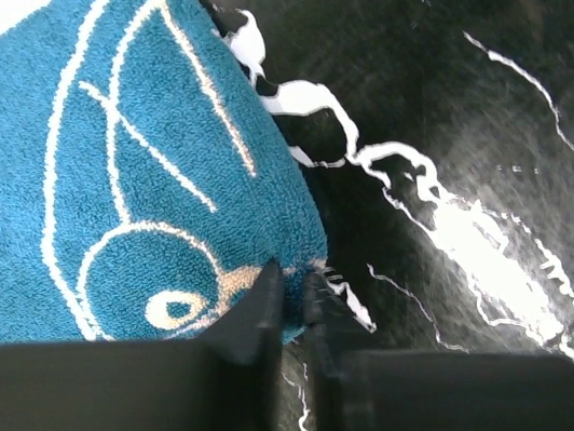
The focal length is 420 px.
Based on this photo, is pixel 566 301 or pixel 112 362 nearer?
pixel 112 362

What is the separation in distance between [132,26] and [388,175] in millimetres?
98

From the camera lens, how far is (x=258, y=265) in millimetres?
140

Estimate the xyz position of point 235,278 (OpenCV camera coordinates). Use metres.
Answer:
(-0.017, 0.021, 0.142)

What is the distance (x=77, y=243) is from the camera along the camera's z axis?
0.494 feet

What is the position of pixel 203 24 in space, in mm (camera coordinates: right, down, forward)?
(-28, -63, 141)

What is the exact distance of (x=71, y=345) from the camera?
34 mm

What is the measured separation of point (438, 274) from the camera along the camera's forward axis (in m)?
0.145

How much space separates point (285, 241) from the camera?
137 millimetres

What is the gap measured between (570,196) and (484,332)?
0.053 m

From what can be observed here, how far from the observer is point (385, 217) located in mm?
147

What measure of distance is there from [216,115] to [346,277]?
2.85 inches

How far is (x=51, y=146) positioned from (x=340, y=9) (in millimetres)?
111

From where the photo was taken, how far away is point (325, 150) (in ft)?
0.494

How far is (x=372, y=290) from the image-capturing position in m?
0.151

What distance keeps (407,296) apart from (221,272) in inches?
2.59

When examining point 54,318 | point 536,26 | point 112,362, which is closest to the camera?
point 112,362

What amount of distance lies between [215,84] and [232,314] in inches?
3.08

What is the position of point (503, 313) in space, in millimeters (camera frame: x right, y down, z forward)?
(75, 34, 141)

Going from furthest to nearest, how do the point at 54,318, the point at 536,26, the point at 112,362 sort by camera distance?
the point at 54,318 → the point at 536,26 → the point at 112,362

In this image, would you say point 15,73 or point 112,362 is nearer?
point 112,362

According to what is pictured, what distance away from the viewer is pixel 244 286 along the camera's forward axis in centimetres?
14.2

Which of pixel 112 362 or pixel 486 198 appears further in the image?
pixel 486 198
